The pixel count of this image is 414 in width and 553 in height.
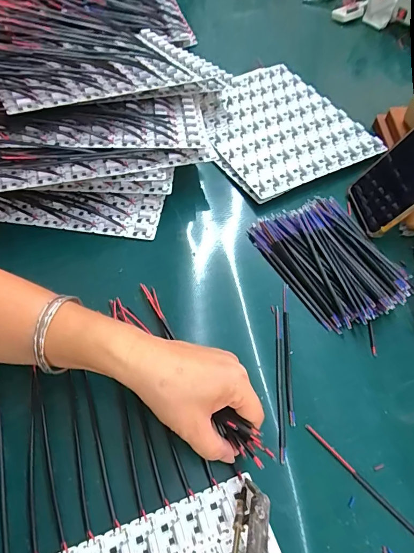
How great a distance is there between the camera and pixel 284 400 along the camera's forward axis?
326mm

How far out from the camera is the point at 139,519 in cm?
27.5

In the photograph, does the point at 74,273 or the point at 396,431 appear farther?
the point at 74,273

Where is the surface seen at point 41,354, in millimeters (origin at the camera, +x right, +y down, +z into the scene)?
(-124, 58, 270)

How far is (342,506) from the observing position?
0.938ft

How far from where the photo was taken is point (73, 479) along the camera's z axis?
29.2 cm

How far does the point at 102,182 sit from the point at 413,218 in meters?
0.35

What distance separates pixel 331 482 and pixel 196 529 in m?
0.11

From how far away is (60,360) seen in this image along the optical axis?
279mm

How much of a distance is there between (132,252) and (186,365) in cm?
18.4

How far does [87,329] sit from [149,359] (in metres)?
0.05

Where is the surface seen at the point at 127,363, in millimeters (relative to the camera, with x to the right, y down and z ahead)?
(-56, 61, 257)

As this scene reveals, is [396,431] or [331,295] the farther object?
[331,295]

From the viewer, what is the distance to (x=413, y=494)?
0.29 meters

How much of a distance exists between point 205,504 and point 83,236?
29.9 cm

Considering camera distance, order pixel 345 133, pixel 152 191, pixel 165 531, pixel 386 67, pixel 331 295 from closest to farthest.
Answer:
pixel 165 531 → pixel 331 295 → pixel 152 191 → pixel 345 133 → pixel 386 67

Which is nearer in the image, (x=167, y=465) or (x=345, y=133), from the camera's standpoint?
(x=167, y=465)

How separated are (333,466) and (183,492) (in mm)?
124

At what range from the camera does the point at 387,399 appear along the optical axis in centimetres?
33.5

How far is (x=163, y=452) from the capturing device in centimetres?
30.1

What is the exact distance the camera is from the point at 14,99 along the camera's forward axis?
37.4 cm

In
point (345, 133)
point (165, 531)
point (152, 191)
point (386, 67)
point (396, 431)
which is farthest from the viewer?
point (386, 67)

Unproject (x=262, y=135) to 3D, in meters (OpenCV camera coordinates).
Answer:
(0.074, -0.189, 0.505)
